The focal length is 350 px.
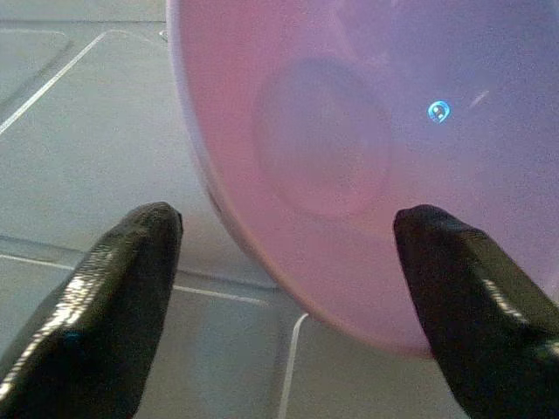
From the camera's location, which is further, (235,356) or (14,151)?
(14,151)

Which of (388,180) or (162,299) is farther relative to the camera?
(388,180)

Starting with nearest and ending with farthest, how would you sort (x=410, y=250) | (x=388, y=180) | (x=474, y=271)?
(x=474, y=271)
(x=410, y=250)
(x=388, y=180)

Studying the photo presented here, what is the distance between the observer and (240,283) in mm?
109

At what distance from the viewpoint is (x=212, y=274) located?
0.108 meters

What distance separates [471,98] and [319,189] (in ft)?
0.232

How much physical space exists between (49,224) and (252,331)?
0.074 m

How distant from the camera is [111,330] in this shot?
2.37 inches

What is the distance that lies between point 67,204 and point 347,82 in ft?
0.366

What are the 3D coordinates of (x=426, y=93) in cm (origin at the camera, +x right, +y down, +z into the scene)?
(5.9, -4.5, 14.0)

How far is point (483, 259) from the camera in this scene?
0.068 meters

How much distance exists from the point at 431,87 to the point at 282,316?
0.105 meters

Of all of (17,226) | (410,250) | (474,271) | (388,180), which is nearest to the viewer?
(474,271)

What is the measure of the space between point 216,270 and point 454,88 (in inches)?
4.47

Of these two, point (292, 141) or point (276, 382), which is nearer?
point (276, 382)

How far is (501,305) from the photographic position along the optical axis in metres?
0.061

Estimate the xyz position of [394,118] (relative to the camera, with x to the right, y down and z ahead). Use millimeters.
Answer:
(47, -36, 144)

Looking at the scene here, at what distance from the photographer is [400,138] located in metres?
0.143

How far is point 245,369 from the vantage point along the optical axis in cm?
9.6

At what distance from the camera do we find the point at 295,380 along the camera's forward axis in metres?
0.096

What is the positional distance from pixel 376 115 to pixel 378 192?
3.4 cm

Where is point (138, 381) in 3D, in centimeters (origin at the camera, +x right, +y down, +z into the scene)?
(-2.8, 3.5, 7.0)

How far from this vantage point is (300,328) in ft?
0.340
